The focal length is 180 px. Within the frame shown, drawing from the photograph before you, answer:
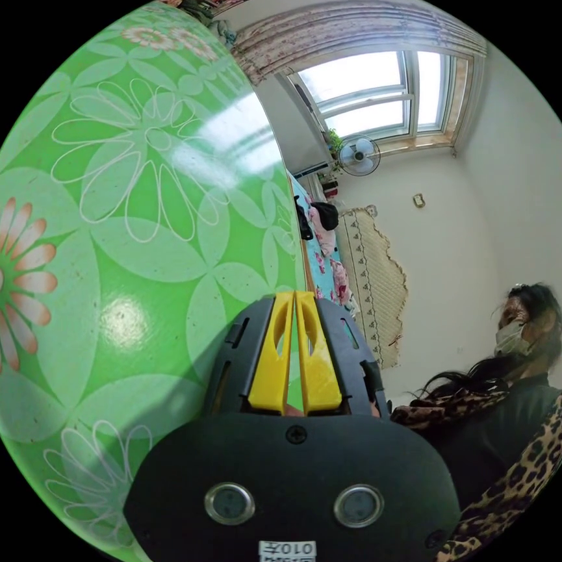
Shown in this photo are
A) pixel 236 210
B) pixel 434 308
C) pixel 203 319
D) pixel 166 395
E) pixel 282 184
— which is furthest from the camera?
pixel 434 308

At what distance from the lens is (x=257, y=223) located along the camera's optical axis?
0.917 feet

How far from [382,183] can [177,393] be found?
326.2cm

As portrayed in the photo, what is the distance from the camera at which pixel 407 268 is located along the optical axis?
210.9 cm

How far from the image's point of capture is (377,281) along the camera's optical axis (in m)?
2.249

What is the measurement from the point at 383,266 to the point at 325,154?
5.799ft

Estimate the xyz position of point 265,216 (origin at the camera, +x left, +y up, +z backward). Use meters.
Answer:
(0.027, 0.112, -0.306)

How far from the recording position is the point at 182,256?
154 millimetres

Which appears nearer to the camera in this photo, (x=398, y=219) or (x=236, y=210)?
(x=236, y=210)

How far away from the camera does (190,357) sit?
138mm

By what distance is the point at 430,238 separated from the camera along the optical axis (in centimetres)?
196.2

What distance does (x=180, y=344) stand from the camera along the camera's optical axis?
133 mm

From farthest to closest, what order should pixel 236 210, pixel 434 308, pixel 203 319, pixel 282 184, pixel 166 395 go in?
pixel 434 308, pixel 282 184, pixel 236 210, pixel 203 319, pixel 166 395

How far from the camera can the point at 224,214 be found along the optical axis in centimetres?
21.6

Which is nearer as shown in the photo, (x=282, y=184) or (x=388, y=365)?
(x=282, y=184)

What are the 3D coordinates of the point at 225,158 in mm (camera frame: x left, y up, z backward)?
(84, 184, -234)

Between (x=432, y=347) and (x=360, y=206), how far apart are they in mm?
2297

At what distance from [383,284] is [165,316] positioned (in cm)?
253.9

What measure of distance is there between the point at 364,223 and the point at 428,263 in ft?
3.500

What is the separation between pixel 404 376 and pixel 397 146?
11.701 ft

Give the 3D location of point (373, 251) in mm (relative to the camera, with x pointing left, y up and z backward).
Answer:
(-1281, 431, -2334)

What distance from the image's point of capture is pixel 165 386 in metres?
0.110

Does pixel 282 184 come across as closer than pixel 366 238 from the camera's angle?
Yes
